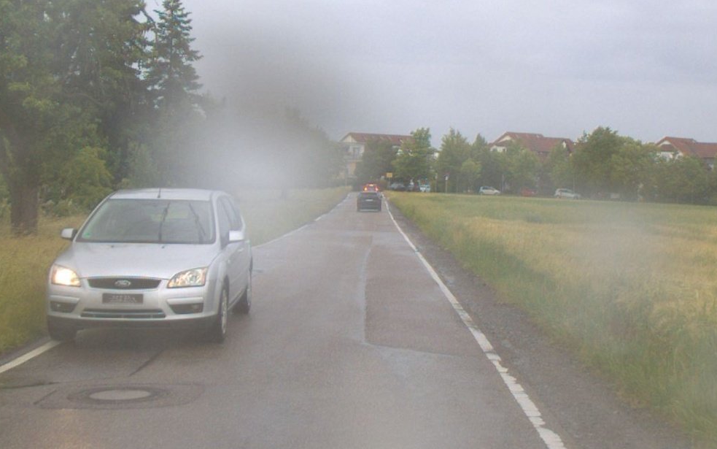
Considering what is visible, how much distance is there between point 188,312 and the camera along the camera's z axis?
11923mm

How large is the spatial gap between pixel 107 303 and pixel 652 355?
5.34m

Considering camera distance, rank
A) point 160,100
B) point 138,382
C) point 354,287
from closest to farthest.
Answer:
point 138,382 < point 354,287 < point 160,100

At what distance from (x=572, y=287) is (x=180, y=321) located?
5263 millimetres

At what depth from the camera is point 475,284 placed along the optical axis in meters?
20.4

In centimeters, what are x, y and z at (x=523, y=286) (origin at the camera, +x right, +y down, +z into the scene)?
(231, 83, 1648)

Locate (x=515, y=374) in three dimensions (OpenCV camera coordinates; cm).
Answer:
(136, 124, 1020)

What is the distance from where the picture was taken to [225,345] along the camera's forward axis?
39.0ft

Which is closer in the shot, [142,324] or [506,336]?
[142,324]

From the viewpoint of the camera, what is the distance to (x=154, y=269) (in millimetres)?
11906

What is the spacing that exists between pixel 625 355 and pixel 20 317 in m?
6.26

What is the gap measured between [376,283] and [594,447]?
12146 millimetres

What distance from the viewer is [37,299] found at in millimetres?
13035

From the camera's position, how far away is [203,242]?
494 inches

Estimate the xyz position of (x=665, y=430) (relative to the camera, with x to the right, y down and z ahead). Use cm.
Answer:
(201, 129, 768)

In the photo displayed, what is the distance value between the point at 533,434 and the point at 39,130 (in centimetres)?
2231

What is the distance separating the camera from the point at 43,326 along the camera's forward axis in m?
12.9

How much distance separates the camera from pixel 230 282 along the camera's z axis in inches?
487

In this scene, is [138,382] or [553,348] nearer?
[138,382]

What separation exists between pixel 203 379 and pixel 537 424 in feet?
10.00

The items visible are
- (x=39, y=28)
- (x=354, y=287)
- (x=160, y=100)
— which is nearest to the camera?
(x=354, y=287)

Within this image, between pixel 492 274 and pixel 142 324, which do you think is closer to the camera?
pixel 142 324

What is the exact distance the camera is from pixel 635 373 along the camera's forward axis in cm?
917
